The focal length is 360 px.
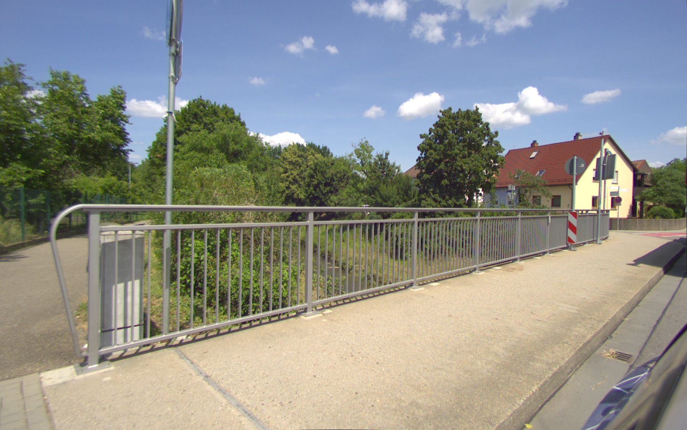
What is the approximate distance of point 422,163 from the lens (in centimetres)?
3530

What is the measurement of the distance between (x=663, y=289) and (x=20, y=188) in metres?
19.9

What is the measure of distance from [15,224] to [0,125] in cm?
381

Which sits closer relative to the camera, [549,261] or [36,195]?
[549,261]

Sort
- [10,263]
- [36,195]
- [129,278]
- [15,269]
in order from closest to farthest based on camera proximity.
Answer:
1. [129,278]
2. [15,269]
3. [10,263]
4. [36,195]

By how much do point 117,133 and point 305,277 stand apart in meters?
13.9

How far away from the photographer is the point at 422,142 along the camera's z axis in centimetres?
3661

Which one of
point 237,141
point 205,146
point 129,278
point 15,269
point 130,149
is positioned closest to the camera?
point 129,278

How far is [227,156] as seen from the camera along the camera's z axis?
3707cm

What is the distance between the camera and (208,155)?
108ft

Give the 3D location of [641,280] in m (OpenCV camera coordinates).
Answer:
(5.88, 1.29, 6.91)

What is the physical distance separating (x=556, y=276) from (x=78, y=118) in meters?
19.1

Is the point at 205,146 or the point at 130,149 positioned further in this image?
the point at 205,146

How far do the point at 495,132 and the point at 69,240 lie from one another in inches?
1361

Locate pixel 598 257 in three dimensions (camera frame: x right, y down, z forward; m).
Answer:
(7.07, 1.22, 9.70)

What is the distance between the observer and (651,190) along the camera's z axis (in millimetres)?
36098

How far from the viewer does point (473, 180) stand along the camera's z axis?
110ft

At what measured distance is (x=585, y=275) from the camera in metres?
7.10

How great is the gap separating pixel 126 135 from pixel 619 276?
2166 cm

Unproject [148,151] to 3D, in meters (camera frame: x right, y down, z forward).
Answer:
(-30.60, -9.18, 57.11)

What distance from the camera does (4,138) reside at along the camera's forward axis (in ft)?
44.7

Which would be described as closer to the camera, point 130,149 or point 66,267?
point 66,267

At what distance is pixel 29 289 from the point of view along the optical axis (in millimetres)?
5866
